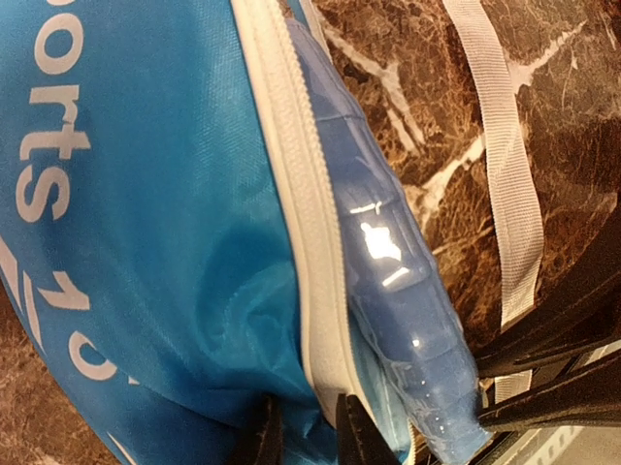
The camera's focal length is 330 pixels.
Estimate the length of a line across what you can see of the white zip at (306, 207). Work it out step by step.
Actual span ≈ 1.1 cm
Opposite edges: (283, 212), (334, 202)
Span in the image = √((334 − 283)² + (212 − 202)²) = 52 px
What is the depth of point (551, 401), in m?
0.067
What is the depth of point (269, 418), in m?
0.074
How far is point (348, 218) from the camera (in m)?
0.074
